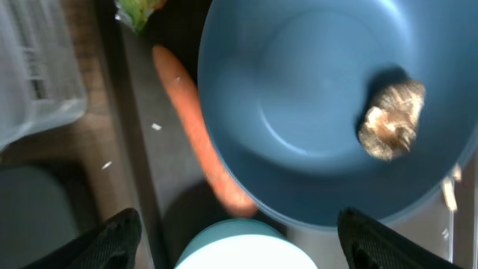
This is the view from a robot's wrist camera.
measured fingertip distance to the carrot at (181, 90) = 10.3cm
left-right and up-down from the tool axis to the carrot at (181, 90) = left: 3.9cm, up: 2.7cm
